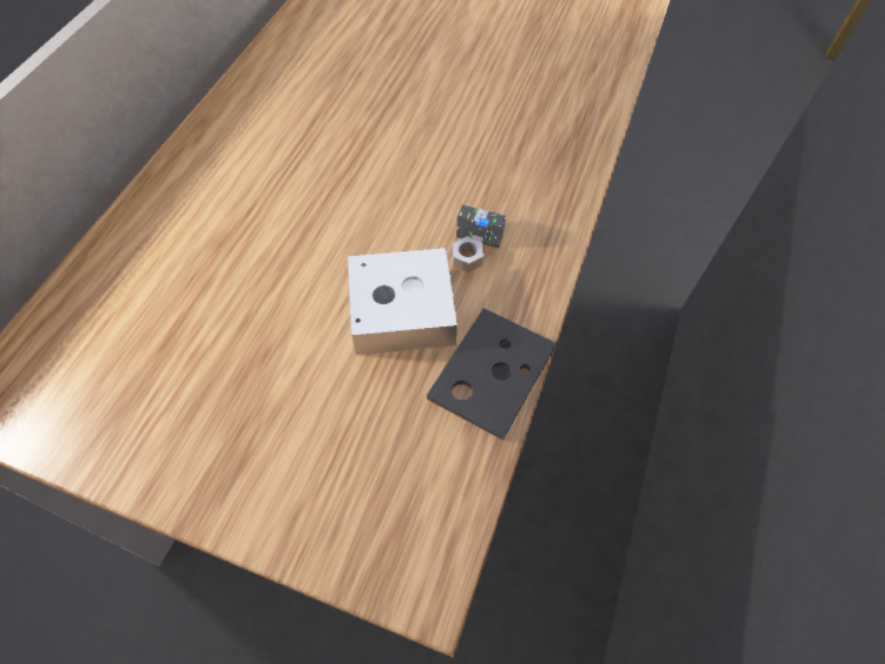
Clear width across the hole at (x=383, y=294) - 3 cm
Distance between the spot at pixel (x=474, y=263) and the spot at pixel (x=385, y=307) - 15 cm
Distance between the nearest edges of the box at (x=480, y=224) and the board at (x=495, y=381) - 10 cm
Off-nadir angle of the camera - 31 degrees
